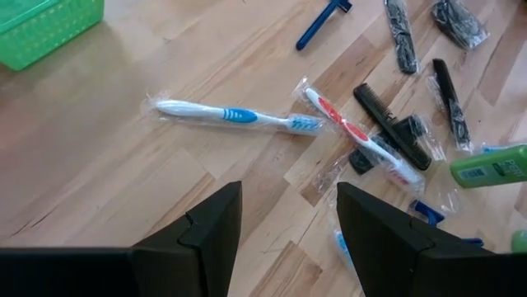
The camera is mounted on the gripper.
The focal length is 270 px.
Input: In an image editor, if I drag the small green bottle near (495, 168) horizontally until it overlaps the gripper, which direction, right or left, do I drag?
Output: Left
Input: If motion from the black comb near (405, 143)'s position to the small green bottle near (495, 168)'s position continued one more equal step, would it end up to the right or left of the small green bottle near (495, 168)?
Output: Right
